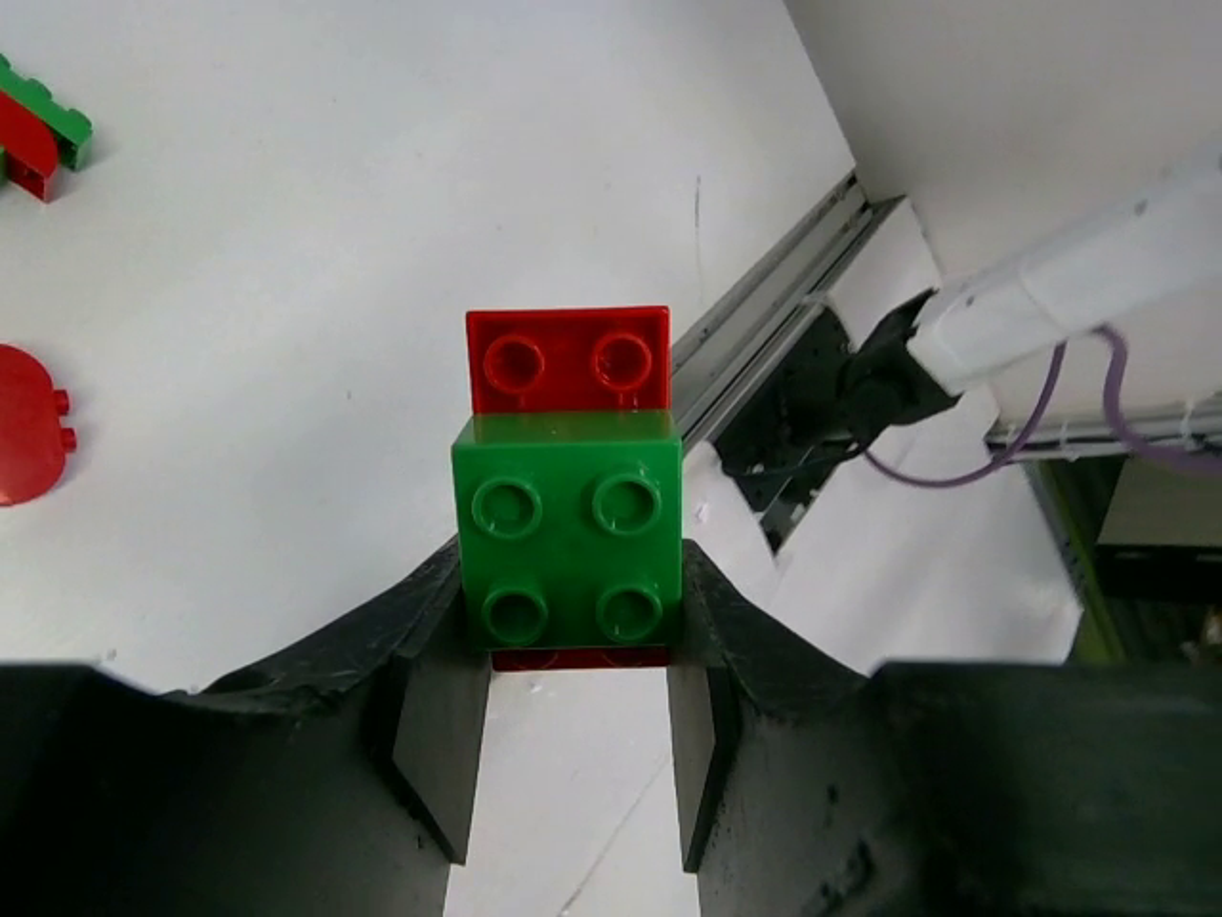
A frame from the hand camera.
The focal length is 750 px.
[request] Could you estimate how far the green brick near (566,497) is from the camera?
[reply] 4.3 in or so.
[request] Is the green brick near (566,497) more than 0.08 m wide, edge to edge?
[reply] no
